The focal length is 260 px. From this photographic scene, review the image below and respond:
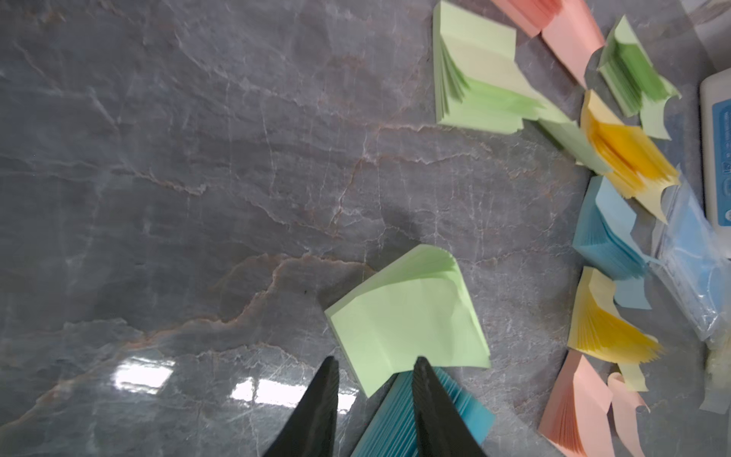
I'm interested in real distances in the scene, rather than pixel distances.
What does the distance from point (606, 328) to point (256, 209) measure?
0.971ft

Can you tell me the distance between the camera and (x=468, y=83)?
0.154 m

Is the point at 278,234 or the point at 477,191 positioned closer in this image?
the point at 278,234

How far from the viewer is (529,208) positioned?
221 mm

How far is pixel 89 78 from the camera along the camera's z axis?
0.339 ft

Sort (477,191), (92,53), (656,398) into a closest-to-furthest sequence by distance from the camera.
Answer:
(92,53)
(477,191)
(656,398)

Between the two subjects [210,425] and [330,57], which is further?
[330,57]

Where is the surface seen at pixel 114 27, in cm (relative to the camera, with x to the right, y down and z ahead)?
(-10.8, -7.8, 10.7)

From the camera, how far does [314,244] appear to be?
14.1cm

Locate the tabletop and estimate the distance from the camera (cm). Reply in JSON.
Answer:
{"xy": [198, 158], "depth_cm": 11.9}

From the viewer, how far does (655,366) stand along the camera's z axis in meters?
0.323

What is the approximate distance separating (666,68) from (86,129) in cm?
62.4

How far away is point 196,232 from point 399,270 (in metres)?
0.102

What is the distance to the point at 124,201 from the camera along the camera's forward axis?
0.107m

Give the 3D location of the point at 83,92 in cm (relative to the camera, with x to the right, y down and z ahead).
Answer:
(-11.6, -5.0, 10.3)

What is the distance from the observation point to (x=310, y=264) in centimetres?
14.0

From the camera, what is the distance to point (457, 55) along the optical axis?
0.168 meters

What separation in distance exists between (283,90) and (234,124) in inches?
1.24
